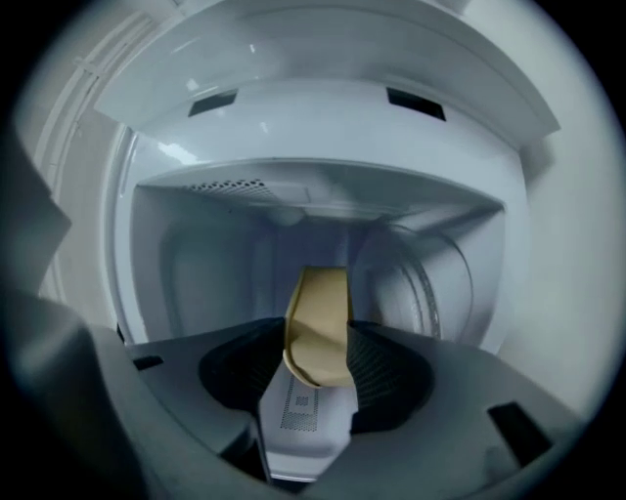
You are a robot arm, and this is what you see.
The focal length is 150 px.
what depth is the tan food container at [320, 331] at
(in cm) I'd say 9.6 centimetres.
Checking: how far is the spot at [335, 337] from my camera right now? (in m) Looks like 0.095 metres.
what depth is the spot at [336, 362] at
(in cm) I'd estimate 8.9 centimetres.
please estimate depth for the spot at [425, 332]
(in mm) Somewhere near 109 millimetres.
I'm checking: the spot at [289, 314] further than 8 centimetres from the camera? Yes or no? Yes
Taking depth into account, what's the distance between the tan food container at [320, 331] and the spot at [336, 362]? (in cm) I'd say 2.7 centimetres.
